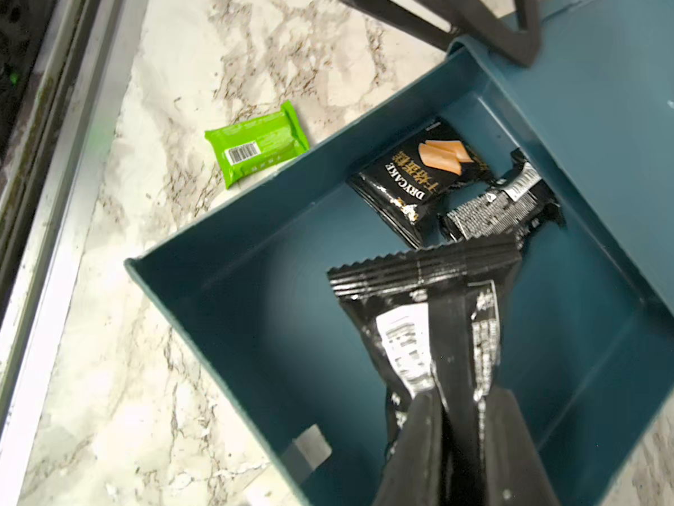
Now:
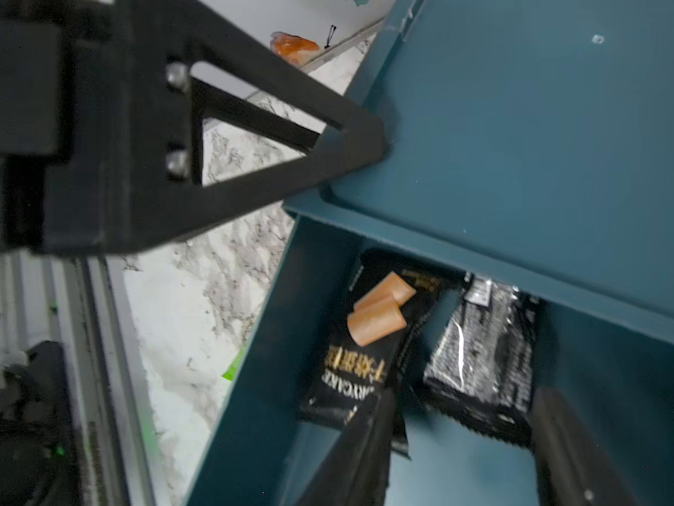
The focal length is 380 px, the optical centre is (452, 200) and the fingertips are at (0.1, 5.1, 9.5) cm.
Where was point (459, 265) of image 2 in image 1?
[525, 156]
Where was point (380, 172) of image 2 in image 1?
[516, 69]
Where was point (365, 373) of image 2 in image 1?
[421, 181]
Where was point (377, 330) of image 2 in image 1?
[439, 164]
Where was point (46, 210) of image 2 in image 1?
out of view
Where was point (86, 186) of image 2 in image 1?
out of view
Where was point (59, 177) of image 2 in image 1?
out of view
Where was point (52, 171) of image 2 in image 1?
out of view
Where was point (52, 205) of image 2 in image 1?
out of view
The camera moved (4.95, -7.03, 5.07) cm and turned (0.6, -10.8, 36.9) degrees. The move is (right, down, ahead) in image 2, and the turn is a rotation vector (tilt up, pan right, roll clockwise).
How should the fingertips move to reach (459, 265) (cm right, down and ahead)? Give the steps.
Match in image 1: (525, 156)
Lens distortion: small
Corrected for the turn = (525, 156) rotated by (-0.6, 10.8, -36.9) degrees = (555, 98)
Disparity in y = 98 - 265 = -167 px
Pixels from centre = 98 - 200 = -102 px
Depth = (focal length × move down - pixels from centre × move ahead) / disparity = (380 × (-7.03) - (-102) × 5.07) / (-167) = (-2671.4 - (-517.14)) / (-167) = -2154.26 / (-167) = 12.9 cm
Right of the camera = (x - centre x) × depth / focal length = (459 - 452) × 12.9 / 380 = 0.2 cm
Down from the camera = (y - centre y) × depth / focal length = (265 - 200) × 12.9 / 380 = 2.2 cm
From the fingertips = (right, down, depth) - fingertips = (0.2, 2.2, 12.9) - (0.1, 5.1, 9.5) = (0.1, -2.9, 3.4) cm
Between the fingers? no
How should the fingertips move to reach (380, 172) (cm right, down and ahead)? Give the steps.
Match in image 1: (516, 69)
Lens distortion: small
Corrected for the turn = (516, 69) rotated by (-0.6, 10.8, -36.9) degrees = (493, 35)
Disparity in y = 35 - 172 = -137 px
Pixels from centre = 35 - 200 = -165 px
Depth = (focal length × move down - pixels from centre × move ahead) / disparity = (380 × (-7.03) - (-165) × 5.07) / (-137) = (-2671.4 - (-836.55)) / (-137) = -1834.85 / (-137) = 13.4 cm
Right of the camera = (x - centre x) × depth / focal length = (380 - 452) × 13.4 / 380 = -2.5 cm
Down from the camera = (y - centre y) × depth / focal length = (172 - 200) × 13.4 / 380 = -1.0 cm
From the fingertips = (right, down, depth) - fingertips = (-2.5, -1.0, 13.4) - (0.1, 5.1, 9.5) = (-2.6, -6.1, 3.9) cm
Between the fingers? no
